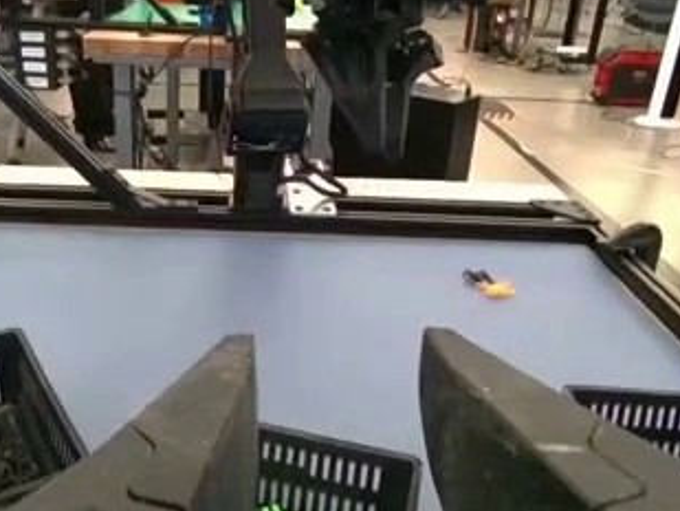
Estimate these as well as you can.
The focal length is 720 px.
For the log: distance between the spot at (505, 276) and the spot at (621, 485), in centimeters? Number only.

67.4

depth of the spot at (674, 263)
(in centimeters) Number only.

294.6

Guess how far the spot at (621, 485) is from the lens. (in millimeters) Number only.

64

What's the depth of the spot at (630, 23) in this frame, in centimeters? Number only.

492.2

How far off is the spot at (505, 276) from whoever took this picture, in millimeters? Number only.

724

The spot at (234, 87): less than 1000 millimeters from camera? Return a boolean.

True

